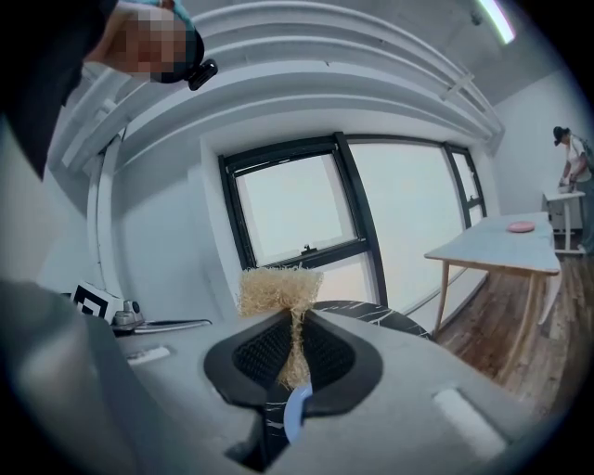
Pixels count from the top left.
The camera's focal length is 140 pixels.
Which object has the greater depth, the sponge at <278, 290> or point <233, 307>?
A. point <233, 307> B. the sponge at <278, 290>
A
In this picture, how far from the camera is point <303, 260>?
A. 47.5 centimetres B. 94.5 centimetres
B
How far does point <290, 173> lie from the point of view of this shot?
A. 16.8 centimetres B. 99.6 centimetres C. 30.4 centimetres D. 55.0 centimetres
B
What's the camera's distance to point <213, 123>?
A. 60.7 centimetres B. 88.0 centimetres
A
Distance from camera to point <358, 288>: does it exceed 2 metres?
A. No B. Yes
A
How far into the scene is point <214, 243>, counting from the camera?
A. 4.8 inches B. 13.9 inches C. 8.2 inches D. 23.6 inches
D
